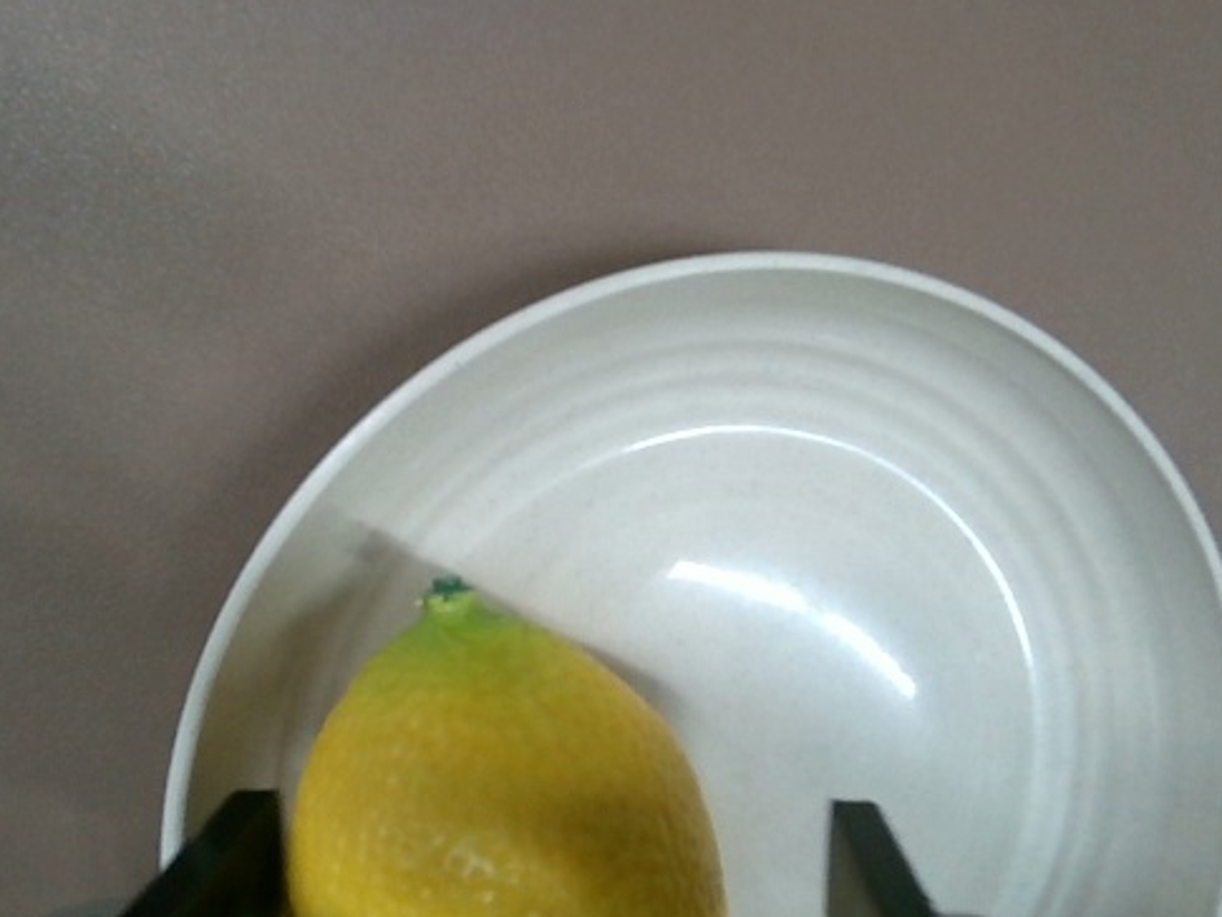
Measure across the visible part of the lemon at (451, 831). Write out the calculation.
Real span ≈ 5.9 cm
Endpoints: (288, 831), (711, 831)
Span in the image = 711 - 288 = 423 px
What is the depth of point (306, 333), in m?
0.167
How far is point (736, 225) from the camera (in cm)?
18.2
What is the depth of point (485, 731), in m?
0.128
